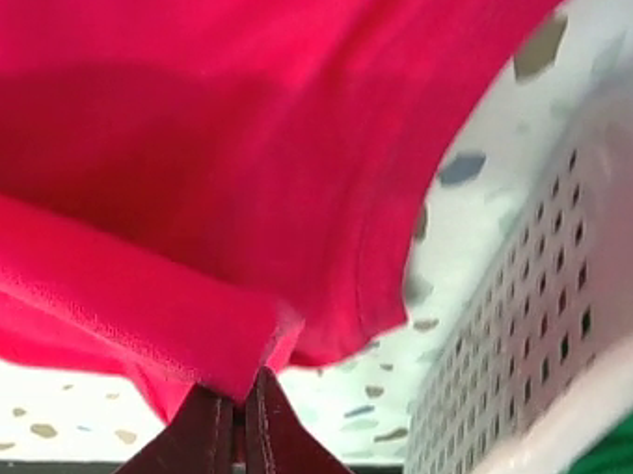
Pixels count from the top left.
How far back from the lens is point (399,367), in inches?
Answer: Approximately 12.8 in.
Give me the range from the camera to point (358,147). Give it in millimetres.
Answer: Approximately 217 mm.
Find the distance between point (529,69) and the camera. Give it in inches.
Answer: Approximately 8.3 in.
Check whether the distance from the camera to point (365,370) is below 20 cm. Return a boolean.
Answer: False
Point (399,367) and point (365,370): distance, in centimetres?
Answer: Approximately 1.5 cm.
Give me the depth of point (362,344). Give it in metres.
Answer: Approximately 0.285 m.
